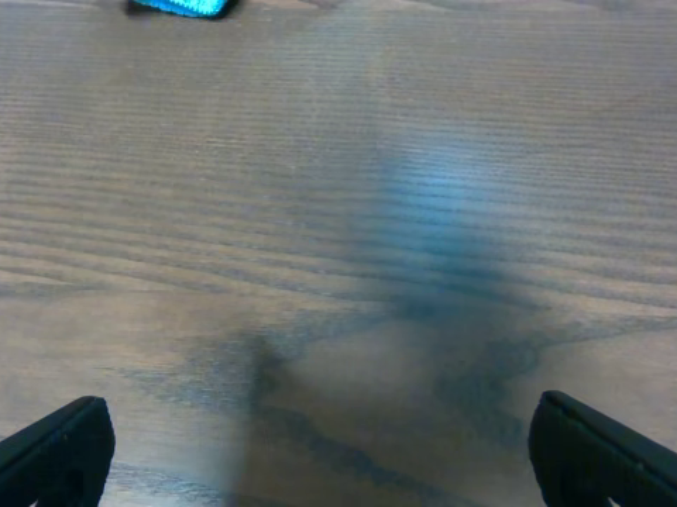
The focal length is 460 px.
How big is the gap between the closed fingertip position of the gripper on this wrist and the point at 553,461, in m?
0.05

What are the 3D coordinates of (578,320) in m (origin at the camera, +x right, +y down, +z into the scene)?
(0.094, 0.026, 0.185)

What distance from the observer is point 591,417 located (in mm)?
78

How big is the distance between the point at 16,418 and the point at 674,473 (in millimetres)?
201

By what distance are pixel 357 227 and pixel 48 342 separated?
138 mm

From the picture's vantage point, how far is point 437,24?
26.1cm

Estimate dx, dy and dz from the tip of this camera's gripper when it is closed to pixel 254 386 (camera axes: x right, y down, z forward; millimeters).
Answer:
(-26, 17, 78)

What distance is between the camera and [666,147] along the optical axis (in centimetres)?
22.1

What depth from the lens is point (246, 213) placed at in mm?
207

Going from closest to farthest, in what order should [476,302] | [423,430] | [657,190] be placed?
[423,430], [476,302], [657,190]

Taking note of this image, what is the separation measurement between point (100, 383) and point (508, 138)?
0.21 m

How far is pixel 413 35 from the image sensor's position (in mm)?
257

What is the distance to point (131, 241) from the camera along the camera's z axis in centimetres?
20.1

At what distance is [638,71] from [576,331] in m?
0.15

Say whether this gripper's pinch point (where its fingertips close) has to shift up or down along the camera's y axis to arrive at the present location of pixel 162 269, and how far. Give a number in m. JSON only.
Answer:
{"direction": "up", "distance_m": 0.027}

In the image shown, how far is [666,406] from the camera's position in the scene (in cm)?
17.0

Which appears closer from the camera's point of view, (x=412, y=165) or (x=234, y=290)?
(x=234, y=290)

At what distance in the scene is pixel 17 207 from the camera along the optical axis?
0.21m

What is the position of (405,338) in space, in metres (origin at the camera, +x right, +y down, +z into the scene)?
(0.026, 0.033, 0.181)

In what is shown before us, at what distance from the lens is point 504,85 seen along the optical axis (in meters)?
0.24

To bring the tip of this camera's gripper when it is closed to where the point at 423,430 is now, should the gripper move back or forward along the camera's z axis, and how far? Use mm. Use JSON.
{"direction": "forward", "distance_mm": 72}

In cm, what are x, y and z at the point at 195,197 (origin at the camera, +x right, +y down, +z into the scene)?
(-6.7, -2.6, 21.1)

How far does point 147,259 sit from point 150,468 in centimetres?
8.5

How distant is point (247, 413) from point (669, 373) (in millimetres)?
157

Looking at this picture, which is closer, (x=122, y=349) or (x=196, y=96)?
(x=122, y=349)

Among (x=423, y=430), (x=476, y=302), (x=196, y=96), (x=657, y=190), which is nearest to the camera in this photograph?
(x=423, y=430)
